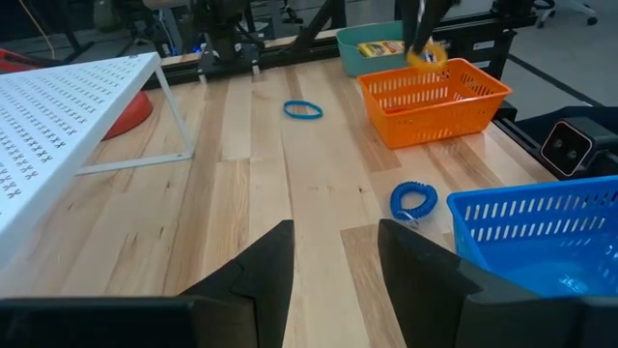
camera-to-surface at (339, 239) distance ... 0.291 m.
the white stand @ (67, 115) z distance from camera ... 0.242 m.
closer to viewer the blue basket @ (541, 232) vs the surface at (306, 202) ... The blue basket @ (541, 232).
